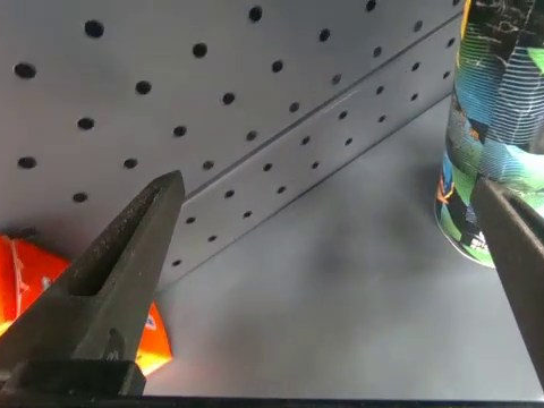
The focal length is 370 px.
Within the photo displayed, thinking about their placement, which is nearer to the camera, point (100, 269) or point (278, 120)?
point (100, 269)

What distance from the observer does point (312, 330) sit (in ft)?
0.617

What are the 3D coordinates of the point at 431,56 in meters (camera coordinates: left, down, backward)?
(-0.091, -0.084, -0.205)

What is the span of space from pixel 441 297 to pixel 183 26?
0.167 metres

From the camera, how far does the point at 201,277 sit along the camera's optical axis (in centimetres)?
22.2

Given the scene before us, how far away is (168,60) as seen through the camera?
13.9 centimetres

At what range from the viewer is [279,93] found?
173 mm

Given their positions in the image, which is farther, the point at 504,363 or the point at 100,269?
the point at 504,363

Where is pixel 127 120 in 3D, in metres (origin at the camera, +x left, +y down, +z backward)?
(0.055, -0.032, -0.147)

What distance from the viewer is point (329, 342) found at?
0.182 metres

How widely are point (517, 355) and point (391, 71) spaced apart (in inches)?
6.05

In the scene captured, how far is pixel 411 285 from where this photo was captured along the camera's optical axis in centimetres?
18.7

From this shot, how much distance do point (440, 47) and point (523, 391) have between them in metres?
0.179

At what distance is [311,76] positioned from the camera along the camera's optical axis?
0.573 feet

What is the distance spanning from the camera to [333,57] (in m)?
0.174

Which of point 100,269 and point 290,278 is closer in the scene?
point 100,269

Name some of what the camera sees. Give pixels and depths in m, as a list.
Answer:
- pegboard wall [219, 78]: 0.154 m

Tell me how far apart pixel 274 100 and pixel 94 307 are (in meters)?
0.126
